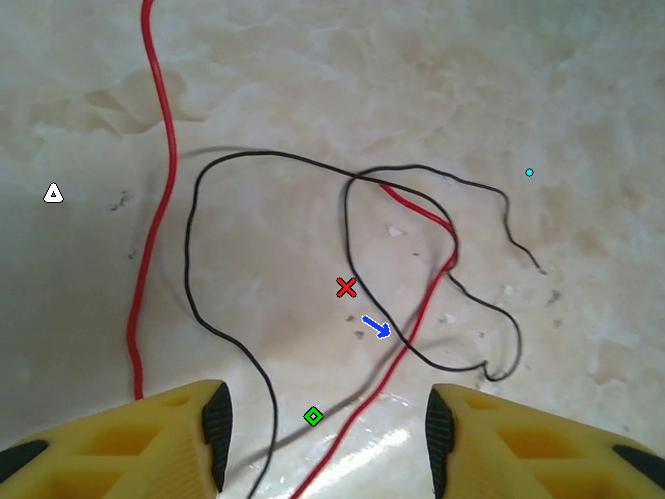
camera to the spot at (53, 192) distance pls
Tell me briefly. The spot at (53, 192) is at a depth of 150 mm.
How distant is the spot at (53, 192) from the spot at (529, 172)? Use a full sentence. The direct distance between the spot at (529, 172) and the spot at (53, 192) works out to 257 mm.
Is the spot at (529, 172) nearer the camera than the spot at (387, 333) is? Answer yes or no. No
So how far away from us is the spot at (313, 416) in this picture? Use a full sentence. The distance between the lens and the spot at (313, 416) is 177 mm.
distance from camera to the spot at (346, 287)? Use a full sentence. The photo places the spot at (346, 287) at a depth of 193 mm.
